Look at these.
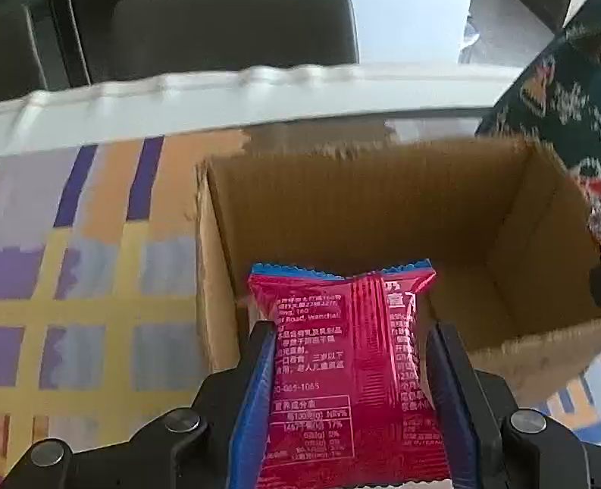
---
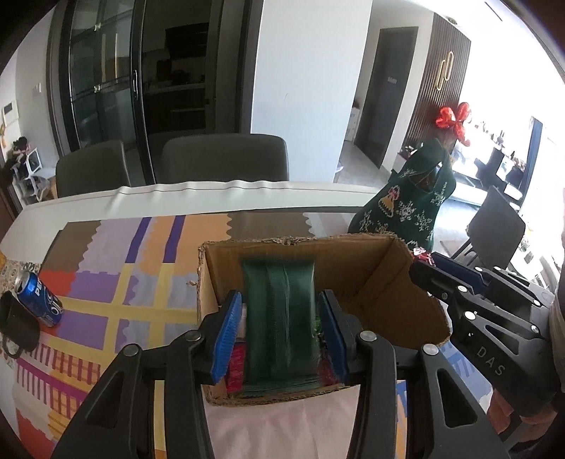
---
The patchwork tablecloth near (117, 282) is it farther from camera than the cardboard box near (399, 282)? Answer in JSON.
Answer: {"value": true}
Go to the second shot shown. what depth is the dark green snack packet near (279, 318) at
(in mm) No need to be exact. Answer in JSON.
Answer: {"value_mm": 105}
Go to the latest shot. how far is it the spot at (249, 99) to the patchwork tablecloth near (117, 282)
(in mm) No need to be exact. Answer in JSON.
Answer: {"value_mm": 1116}
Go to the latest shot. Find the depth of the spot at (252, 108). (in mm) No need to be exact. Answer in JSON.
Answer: {"value_mm": 1057}
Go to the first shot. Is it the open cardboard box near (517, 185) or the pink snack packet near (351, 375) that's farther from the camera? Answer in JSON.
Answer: {"value": "open cardboard box"}
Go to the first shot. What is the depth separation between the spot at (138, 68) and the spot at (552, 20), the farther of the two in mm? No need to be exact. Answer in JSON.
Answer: {"value_mm": 1842}
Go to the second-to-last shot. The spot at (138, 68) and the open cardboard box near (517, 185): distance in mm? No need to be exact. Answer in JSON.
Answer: {"value_mm": 550}
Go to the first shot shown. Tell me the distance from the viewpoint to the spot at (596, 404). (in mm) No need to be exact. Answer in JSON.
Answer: {"value_mm": 311}
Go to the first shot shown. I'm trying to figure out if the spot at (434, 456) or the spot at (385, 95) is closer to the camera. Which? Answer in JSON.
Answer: {"value": "spot at (434, 456)"}
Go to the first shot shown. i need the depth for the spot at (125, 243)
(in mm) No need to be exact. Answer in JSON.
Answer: {"value_mm": 428}
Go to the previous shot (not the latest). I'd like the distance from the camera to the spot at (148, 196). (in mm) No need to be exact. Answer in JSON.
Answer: {"value_mm": 467}
